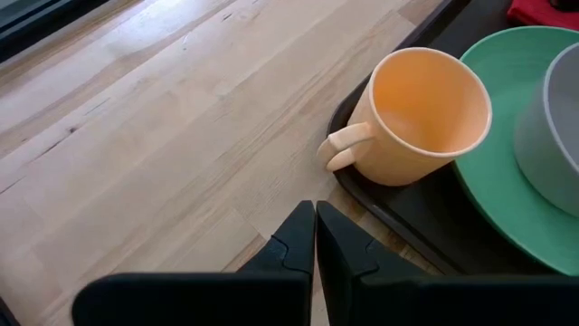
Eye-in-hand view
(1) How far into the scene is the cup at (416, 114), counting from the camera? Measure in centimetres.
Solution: About 26.8 centimeters
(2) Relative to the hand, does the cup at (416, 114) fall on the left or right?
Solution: Right
